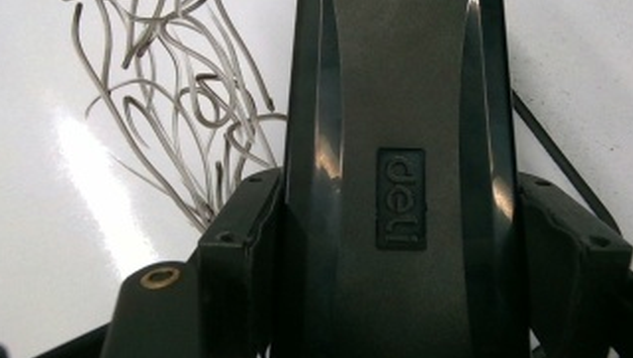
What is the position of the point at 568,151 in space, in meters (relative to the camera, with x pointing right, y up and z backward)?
(0.073, 0.008, -0.118)

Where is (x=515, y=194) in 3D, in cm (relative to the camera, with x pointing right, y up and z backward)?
(3.6, -0.3, -7.6)

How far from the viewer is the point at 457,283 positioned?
72 millimetres

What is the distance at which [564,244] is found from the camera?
0.207 ft

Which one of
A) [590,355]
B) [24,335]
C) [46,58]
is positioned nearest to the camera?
[590,355]

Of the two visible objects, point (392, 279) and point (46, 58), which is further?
point (46, 58)

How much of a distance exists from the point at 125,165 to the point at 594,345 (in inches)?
4.57

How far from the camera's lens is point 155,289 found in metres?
0.059

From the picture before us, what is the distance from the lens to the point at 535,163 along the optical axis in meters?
0.116

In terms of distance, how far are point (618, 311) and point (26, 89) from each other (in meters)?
0.155

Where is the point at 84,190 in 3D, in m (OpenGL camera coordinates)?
(-0.063, -0.003, -0.122)

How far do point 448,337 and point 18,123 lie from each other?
0.129m

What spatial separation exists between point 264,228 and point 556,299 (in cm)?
4.7

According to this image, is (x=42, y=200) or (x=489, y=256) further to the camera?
(x=42, y=200)

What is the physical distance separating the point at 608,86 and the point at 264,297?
0.120 metres

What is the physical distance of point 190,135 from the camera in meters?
0.124

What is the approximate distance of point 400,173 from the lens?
0.256 feet

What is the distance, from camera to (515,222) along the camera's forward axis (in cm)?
7.4

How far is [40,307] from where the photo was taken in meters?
0.115

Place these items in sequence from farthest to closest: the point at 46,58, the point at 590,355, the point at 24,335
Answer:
the point at 46,58 → the point at 24,335 → the point at 590,355

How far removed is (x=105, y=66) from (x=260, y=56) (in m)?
0.046

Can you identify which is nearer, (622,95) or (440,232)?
(440,232)

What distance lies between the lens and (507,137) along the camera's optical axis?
7.7 centimetres
